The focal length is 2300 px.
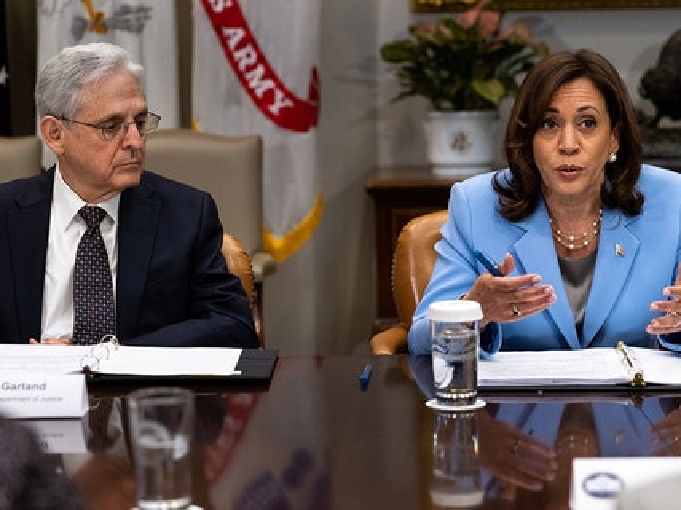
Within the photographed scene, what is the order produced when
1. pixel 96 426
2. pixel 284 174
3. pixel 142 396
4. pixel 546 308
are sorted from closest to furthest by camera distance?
1. pixel 142 396
2. pixel 96 426
3. pixel 546 308
4. pixel 284 174

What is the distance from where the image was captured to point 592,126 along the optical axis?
5367 mm

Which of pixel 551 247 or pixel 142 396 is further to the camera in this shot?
pixel 551 247

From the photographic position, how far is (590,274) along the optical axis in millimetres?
5317

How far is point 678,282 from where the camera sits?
4.82 m

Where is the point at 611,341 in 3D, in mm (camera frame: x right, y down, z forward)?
(603, 193, 5122)

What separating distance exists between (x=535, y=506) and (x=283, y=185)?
6026 millimetres

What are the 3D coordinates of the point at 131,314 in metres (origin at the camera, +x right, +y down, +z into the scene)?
(-0.51, 0.14, 5.55)

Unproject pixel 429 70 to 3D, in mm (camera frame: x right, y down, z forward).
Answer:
(345, -712, 8884)

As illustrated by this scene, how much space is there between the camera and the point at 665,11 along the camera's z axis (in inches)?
367

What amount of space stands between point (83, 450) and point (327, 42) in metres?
6.05

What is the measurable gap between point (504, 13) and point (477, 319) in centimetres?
535

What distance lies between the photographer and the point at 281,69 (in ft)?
29.4

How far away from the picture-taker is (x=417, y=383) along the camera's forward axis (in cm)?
442

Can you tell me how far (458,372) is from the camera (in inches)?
162

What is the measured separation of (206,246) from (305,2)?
3.33m

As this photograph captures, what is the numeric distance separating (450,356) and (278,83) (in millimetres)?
4962

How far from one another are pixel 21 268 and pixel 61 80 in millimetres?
526

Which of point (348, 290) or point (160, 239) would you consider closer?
point (160, 239)

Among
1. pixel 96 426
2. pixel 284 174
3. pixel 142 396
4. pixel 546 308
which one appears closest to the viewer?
pixel 142 396

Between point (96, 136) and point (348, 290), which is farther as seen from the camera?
point (348, 290)

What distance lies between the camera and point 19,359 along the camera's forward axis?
181 inches

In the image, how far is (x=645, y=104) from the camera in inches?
367
